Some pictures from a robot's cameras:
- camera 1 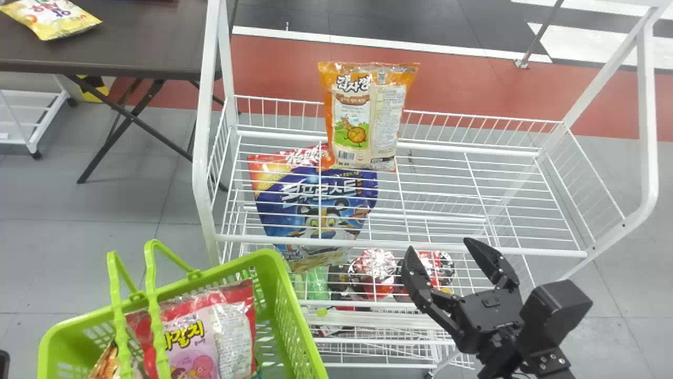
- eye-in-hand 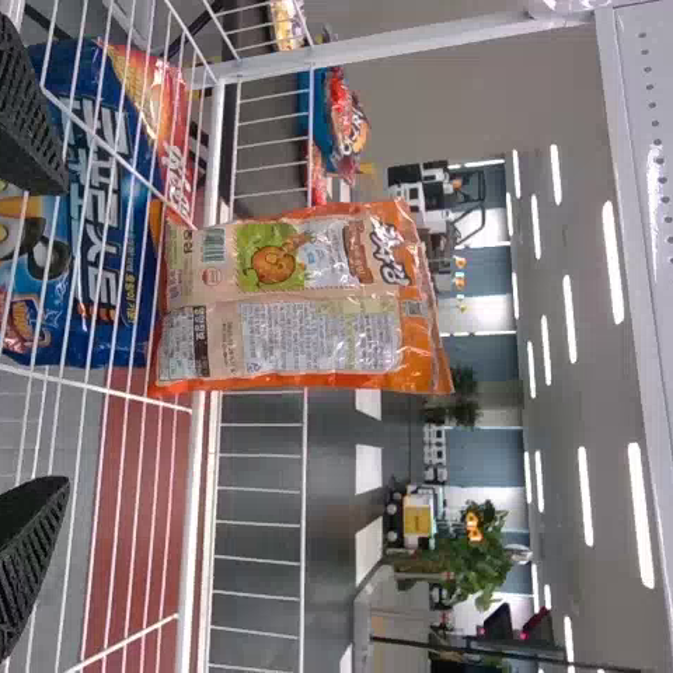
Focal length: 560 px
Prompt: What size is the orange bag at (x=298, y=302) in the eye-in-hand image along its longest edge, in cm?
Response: 20.4 cm

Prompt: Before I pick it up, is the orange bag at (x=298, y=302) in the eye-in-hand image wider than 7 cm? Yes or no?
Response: Yes

